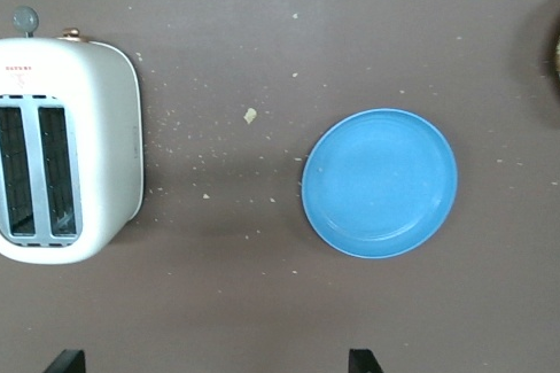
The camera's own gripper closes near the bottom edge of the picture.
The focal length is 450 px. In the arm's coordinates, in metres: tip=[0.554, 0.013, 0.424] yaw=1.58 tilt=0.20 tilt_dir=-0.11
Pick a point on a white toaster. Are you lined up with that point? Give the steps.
White toaster: at (53, 160)
Where the gripper would land: (246, 144)
Gap right in the picture ≈ -0.191 m
Gap up in the picture ≈ 0.013 m (measured parallel to the ground, though from here the point appears below the landing spot)
Picture right, in the arm's axes = (cos(yaw), sin(yaw)) = (cos(1.58), sin(1.58)) = (-0.009, 1.000)
Picture up, in the arm's axes = (-sin(yaw), cos(yaw)) = (-1.000, -0.009)
Move = gap right · picture right + gap up · picture up = -0.191 · (-0.009, 1.000) + 0.013 · (-1.000, -0.009) = (-0.011, -0.191) m
Target = tip + move = (0.554, 0.013) + (-0.011, -0.191) = (0.543, -0.178) m
Length of the move = √((-0.011)² + (-0.191)²) = 0.191 m
Lined up (within 0.02 m)? 0.191 ≥ 0.02, so no
